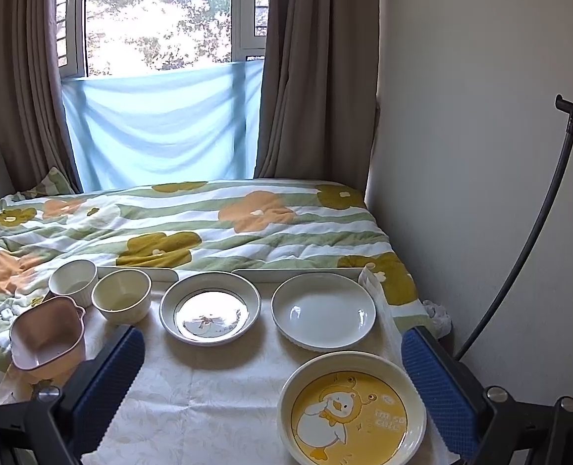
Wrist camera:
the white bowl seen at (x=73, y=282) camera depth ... 506 millimetres
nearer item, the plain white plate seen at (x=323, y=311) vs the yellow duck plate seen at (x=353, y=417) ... the yellow duck plate
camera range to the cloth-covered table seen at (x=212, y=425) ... 324 millimetres
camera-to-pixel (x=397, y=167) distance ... 1180 millimetres
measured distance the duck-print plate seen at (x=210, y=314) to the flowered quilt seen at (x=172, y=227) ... 643 millimetres
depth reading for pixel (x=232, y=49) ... 1326 millimetres
